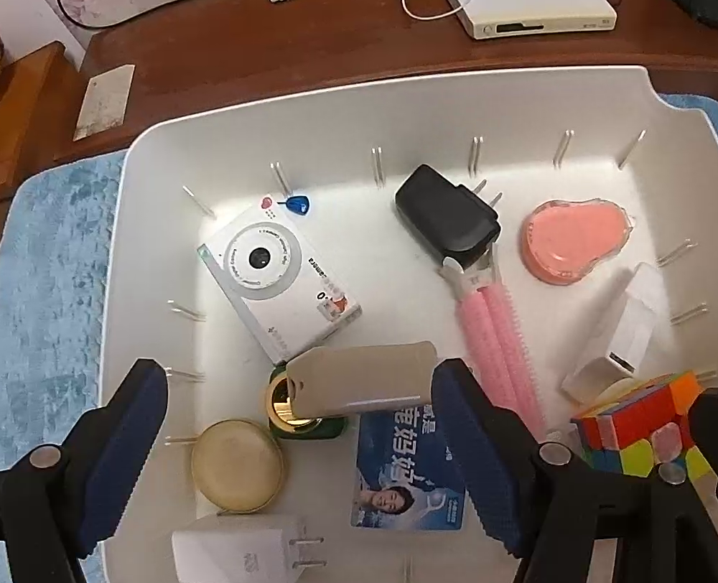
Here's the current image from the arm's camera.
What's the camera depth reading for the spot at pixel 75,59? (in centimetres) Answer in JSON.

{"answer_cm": 74.3}

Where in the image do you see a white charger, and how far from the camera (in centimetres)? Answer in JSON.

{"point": [244, 551], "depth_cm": 16.5}

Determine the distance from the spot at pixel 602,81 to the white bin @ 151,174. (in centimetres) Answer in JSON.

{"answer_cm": 24.5}

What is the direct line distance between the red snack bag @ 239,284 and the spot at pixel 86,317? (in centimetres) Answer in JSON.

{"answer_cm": null}

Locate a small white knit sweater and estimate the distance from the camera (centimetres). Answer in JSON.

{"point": null, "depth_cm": null}

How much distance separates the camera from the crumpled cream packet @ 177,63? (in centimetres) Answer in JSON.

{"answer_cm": null}

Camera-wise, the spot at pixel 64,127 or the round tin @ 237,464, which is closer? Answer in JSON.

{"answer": "round tin @ 237,464"}

